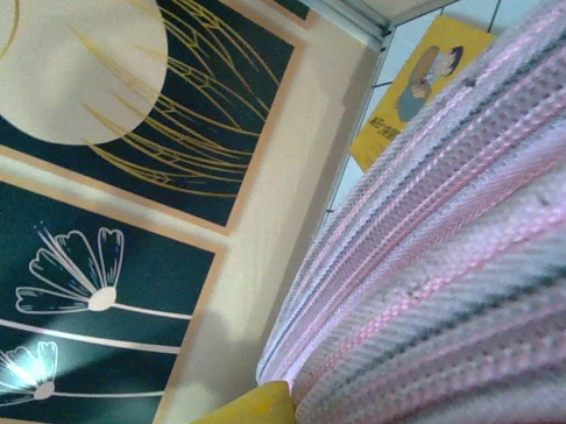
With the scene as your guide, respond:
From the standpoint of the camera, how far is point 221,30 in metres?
0.69

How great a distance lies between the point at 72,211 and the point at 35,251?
7.0cm

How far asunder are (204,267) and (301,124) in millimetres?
277

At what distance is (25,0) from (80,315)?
1.345ft

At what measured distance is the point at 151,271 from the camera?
683mm

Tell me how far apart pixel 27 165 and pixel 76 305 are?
0.650 feet

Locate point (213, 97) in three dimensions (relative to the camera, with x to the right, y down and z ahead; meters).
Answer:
(-0.102, -0.170, 0.699)

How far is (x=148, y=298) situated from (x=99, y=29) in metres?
0.38

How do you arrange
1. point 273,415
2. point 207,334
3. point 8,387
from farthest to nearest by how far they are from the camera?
point 207,334, point 8,387, point 273,415

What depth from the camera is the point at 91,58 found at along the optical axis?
2.057ft

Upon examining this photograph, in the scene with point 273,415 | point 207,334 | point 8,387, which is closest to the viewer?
point 273,415

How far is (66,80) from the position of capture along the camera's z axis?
2.023ft

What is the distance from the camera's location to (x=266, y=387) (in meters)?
0.09

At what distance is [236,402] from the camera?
0.262 feet

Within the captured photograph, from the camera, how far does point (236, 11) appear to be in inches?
27.61

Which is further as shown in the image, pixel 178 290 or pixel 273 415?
pixel 178 290

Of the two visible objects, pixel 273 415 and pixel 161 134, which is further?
pixel 161 134

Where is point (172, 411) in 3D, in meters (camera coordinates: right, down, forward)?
(-0.174, 0.316, 0.713)

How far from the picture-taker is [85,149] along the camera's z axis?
63.3cm

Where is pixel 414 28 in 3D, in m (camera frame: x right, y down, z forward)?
(0.187, -0.261, 0.663)

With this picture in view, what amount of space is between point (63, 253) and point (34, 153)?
5.35 inches

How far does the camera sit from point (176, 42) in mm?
670
